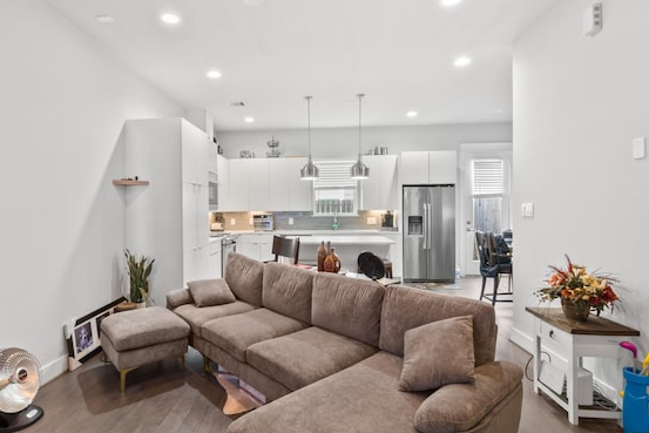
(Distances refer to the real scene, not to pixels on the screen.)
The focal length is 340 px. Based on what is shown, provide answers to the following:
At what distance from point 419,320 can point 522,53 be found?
2911mm

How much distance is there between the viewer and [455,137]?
7.09 m

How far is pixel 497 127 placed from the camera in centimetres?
705

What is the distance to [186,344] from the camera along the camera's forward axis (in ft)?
9.35

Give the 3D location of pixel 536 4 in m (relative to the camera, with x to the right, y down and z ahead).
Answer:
(1.75, -1.76, 2.90)

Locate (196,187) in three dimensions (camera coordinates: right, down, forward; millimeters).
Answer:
(-1657, -380, 4332)

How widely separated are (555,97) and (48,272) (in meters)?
4.44

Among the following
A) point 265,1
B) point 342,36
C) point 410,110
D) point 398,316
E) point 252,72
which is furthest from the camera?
point 410,110

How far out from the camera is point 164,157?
3.80 metres

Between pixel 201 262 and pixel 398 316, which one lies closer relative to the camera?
pixel 398 316

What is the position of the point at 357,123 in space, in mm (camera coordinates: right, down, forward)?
(639, -1853, 6853)

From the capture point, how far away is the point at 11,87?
231 centimetres

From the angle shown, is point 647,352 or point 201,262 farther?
point 201,262

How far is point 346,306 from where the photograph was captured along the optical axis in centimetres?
247

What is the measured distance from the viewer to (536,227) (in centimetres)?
326

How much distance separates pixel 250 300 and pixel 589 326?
2.61 m

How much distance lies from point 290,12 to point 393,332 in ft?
8.64

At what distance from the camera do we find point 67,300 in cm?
291

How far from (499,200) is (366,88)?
154 inches

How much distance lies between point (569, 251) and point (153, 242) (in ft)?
13.2

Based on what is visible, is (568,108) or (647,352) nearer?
(647,352)

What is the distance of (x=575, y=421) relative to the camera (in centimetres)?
230

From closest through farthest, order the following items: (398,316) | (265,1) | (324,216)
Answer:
(398,316), (265,1), (324,216)
